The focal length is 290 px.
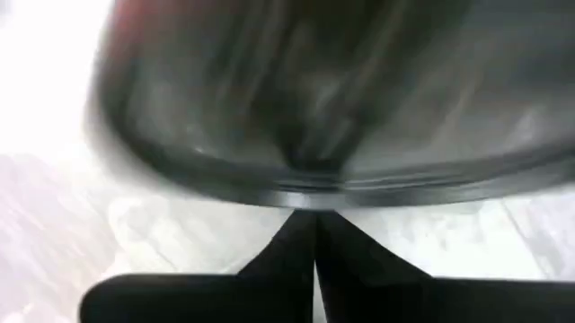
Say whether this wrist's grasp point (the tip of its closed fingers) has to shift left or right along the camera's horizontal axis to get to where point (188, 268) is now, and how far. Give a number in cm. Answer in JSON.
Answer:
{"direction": "left", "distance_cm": 5.3}

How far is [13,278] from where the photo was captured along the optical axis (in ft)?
0.446

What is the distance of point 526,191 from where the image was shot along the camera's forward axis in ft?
0.324

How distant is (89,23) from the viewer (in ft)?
0.313

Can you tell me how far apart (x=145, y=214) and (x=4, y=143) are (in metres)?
0.061

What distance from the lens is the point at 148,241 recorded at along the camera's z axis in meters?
0.121

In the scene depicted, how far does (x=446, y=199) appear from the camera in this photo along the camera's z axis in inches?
4.05

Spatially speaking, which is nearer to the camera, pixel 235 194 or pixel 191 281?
pixel 191 281

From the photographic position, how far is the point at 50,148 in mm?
112

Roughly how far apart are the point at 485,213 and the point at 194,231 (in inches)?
4.31

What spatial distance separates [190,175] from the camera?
0.361ft

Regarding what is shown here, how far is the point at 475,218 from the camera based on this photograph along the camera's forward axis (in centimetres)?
10.4

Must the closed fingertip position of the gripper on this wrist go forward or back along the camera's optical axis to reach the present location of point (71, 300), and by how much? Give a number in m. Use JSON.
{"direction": "forward", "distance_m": 0.028}

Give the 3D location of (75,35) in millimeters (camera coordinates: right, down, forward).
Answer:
(-72, -43, 97)

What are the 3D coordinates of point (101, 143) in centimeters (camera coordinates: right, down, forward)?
(-7.1, -0.7, 10.9)

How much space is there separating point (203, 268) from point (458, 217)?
0.102 metres

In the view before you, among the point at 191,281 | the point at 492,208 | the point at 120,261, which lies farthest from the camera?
the point at 120,261

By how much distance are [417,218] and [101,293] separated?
10.0 cm

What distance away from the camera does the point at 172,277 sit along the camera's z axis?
1.37 inches

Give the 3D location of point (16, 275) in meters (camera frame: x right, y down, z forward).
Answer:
(-0.127, 0.053, 0.135)

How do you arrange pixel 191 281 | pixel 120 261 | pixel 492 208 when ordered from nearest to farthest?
pixel 191 281
pixel 492 208
pixel 120 261

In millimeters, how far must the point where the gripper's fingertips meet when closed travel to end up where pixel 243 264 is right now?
38

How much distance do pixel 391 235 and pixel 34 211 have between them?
0.147m

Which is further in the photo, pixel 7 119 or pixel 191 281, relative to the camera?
pixel 7 119

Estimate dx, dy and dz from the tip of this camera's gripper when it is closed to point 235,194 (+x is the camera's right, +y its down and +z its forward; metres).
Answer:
(-0.030, -0.007, 0.001)

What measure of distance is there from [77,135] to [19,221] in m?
0.054
